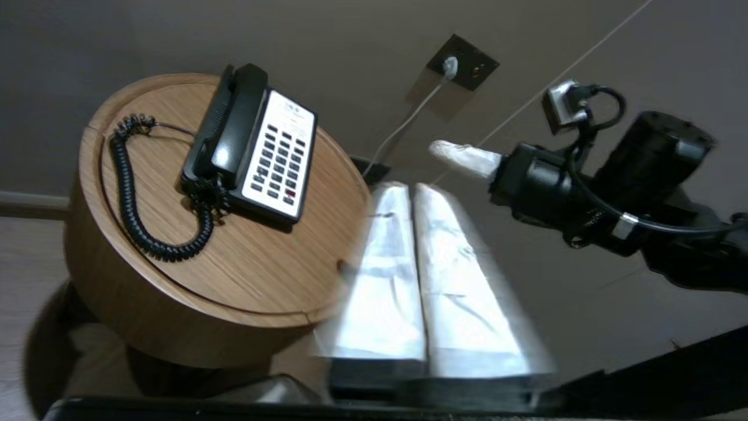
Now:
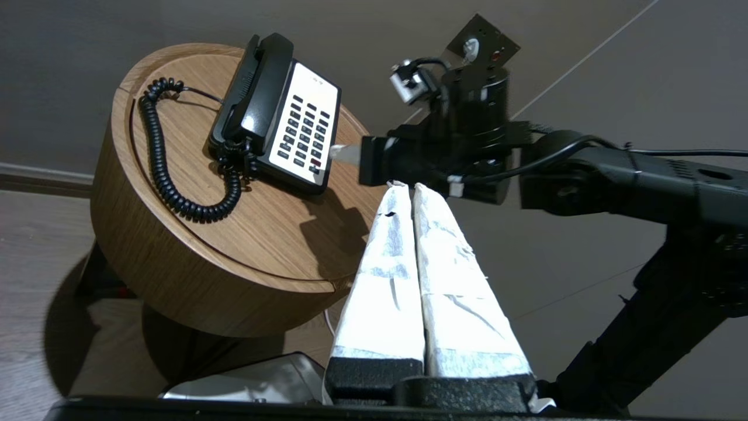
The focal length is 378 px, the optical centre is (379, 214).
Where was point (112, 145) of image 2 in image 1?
[80, 188]
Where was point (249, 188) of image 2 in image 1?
[222, 222]
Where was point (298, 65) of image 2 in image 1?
[273, 93]
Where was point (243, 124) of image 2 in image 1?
[213, 160]
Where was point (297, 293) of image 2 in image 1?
[270, 328]
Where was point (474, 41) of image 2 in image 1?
[453, 59]
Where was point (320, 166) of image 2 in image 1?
[295, 196]
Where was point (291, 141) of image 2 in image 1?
[265, 173]
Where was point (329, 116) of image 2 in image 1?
[305, 143]
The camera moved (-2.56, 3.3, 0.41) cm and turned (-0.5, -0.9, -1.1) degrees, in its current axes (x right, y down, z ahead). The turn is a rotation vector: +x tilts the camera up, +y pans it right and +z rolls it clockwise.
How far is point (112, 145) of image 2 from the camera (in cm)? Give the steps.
In image 1: (80, 188)
Lens distortion: small
With the camera's turn undone = (80, 188) rotated by (0.5, 0.9, 1.1) degrees = (90, 179)
Disparity in y = 179 - 145 = 34 px
Pixels from centre = 179 - 214 = -35 px
Depth = (focal length * move down - pixels from centre * move ahead) / disparity = (378 * 3.3 - (-35) * 0.41) / 34 = (1247.4 - (-14.35)) / 34 = 1261.75 / 34 = 37.1 cm
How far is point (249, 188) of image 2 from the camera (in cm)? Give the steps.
In image 1: (222, 222)
Lens distortion: small
With the camera's turn undone = (222, 222) rotated by (0.5, 0.9, 1.1) degrees = (229, 216)
Disparity in y = 216 - 188 = 28 px
Pixels from centre = 216 - 214 = 2 px
Depth = (focal length * move down - pixels from centre * move ahead) / disparity = (378 * 3.3 - 2 * 0.41) / 28 = (1247.4 - 0.82) / 28 = 1246.58 / 28 = 44.5 cm
